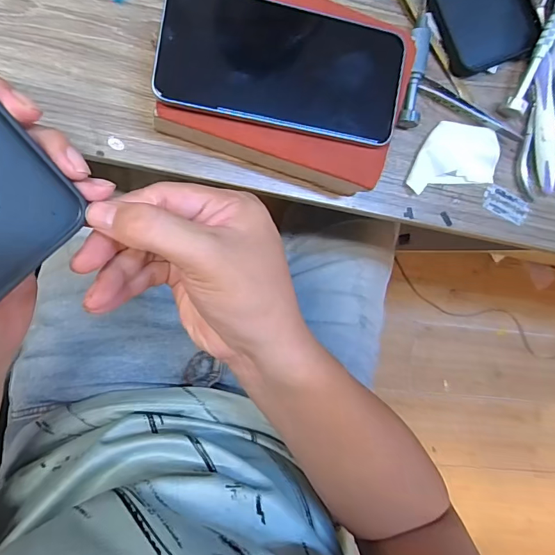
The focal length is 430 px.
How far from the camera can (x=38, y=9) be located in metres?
0.271

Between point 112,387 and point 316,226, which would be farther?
point 316,226

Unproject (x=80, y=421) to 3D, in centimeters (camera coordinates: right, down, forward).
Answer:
(-18.0, 12.9, 37.9)

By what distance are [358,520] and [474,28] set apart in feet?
1.323

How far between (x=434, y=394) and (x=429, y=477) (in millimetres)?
915

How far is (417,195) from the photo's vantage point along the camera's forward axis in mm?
351

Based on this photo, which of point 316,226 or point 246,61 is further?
point 316,226

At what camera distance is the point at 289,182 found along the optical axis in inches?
12.83

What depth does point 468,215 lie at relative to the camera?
36.8cm

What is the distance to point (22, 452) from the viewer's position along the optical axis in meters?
0.396

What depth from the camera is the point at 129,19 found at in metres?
0.287

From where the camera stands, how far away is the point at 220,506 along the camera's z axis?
32.5cm

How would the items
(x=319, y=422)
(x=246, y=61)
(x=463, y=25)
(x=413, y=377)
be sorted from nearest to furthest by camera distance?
(x=246, y=61), (x=319, y=422), (x=463, y=25), (x=413, y=377)

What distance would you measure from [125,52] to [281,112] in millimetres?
125

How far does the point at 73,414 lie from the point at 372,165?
338 mm

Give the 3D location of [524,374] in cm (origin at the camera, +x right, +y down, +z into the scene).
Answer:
(68.5, 26.5, 131.6)

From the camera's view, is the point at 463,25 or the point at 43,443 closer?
the point at 463,25

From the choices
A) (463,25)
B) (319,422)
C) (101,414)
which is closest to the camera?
(319,422)

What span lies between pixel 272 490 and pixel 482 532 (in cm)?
125.6

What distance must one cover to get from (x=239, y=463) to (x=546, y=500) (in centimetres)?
124.6

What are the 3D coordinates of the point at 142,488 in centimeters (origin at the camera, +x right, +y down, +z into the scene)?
(-9.5, 14.3, 29.5)

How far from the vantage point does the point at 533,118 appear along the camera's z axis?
368 mm

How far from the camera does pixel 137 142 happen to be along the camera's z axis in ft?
0.971
